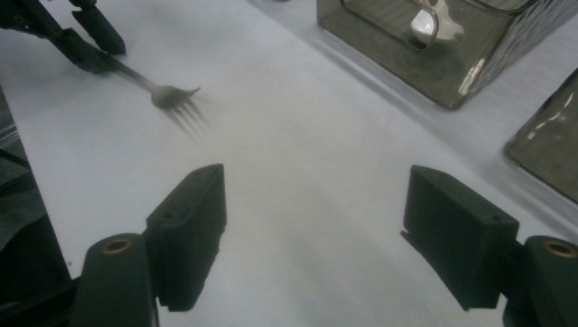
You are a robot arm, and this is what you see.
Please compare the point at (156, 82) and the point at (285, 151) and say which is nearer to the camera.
the point at (285, 151)
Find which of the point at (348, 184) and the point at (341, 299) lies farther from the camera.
the point at (348, 184)
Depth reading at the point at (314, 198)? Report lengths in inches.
around 7.4 inches
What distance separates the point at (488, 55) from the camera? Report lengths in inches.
around 6.7 inches
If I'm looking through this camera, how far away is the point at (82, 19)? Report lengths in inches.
around 9.9 inches
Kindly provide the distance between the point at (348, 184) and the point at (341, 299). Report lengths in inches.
around 2.7 inches
